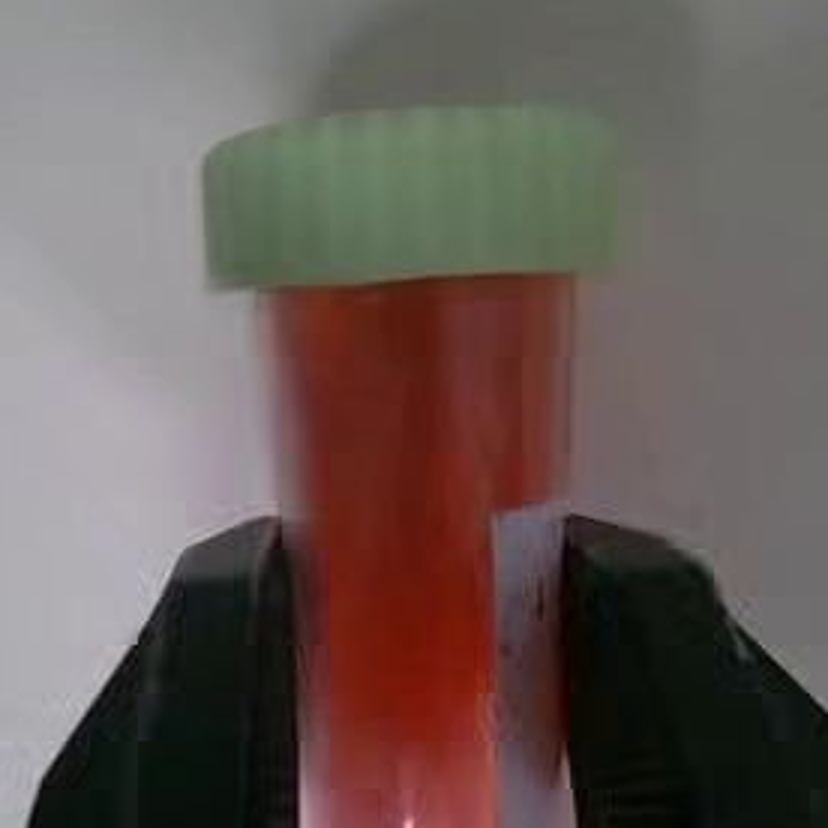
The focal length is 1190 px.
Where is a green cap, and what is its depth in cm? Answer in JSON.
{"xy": [361, 199], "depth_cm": 7.9}
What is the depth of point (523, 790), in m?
0.094
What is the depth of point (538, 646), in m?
0.092
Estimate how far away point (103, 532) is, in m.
0.125
